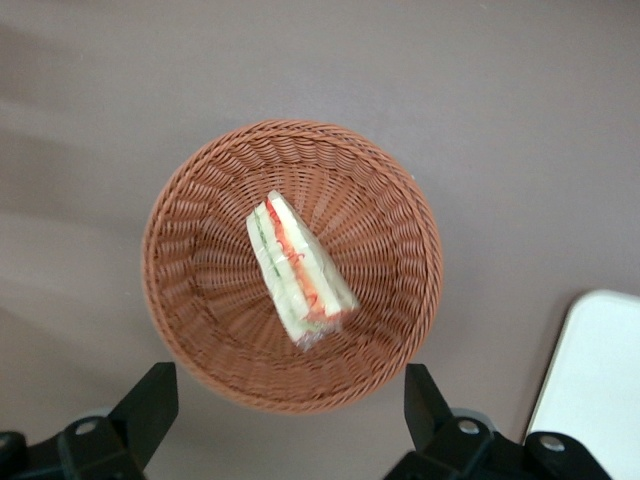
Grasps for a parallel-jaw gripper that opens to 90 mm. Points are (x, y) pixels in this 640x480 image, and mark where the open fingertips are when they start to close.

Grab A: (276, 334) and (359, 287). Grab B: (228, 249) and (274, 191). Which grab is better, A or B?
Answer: A

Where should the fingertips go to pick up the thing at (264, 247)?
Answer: [[277, 326], [338, 266]]

